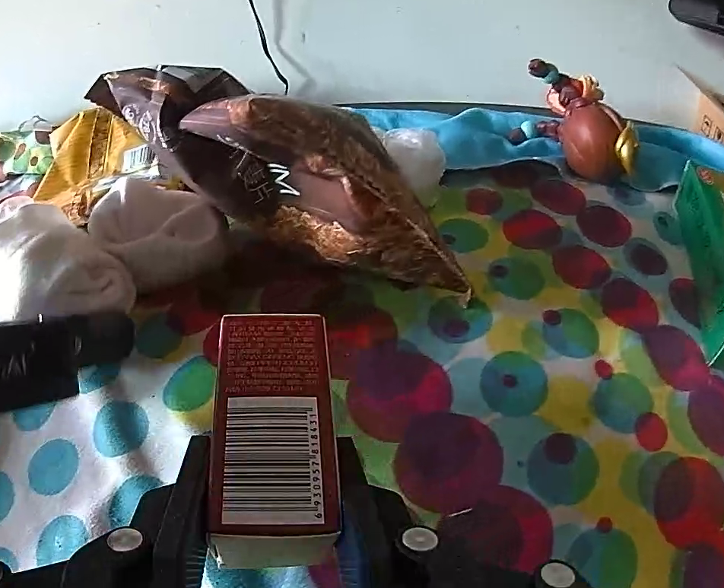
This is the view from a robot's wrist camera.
### How much farther away does pixel 627,201 sit than pixel 270,543 in m?
0.133 m.

### What's the z-distance of pixel 73,576 from the camera in m?
0.055 m.

### Which sits further from the lens, pixel 182,547 or pixel 13,219?
Pixel 13,219.

### How far from pixel 627,201 is pixel 144,26 in m?
0.340 m.

### If I'm looking through this camera, how far away is pixel 235,514 in m?
0.085 m.

### Estimate depth: pixel 144,26. Use m.
0.283 m.

